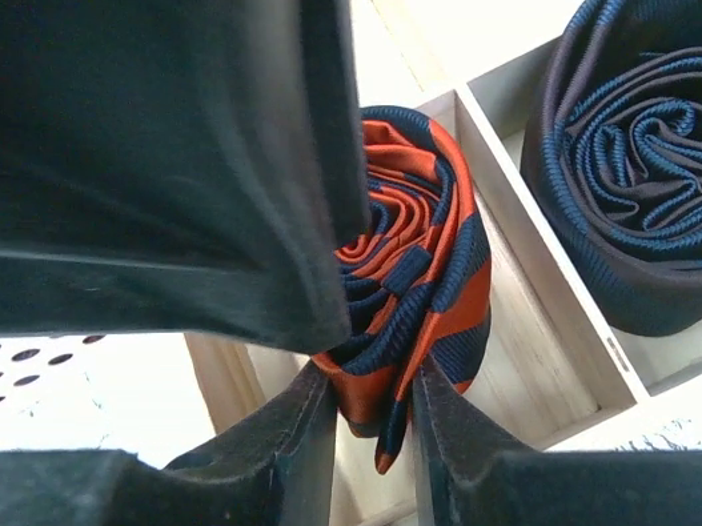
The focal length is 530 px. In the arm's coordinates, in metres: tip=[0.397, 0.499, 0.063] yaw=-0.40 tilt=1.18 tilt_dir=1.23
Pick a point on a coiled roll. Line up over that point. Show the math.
Coiled roll: pixel (416, 273)
Where the gripper would land: (376, 362)
Offset right in the picture ≈ 0.015 m
Offset up in the picture ≈ 0.014 m
Picture right, in the arm's axes = (cos(yaw), sin(yaw)) = (cos(-0.40), sin(-0.40)) = (0.921, -0.389)
Picture up, in the arm's axes = (-sin(yaw), cos(yaw)) = (0.389, 0.921)
Move = offset right × picture right + offset up × picture up = 0.015 × (0.921, -0.389) + 0.014 × (0.389, 0.921) = (0.019, 0.007) m
New position = tip + move = (0.397, 0.499) + (0.019, 0.007) = (0.416, 0.506) m
Distance to move = √(0.019² + 0.007²) = 0.02025 m
Lined up before moving (within 0.02 m)? 0.02025 ≥ 0.02, so no
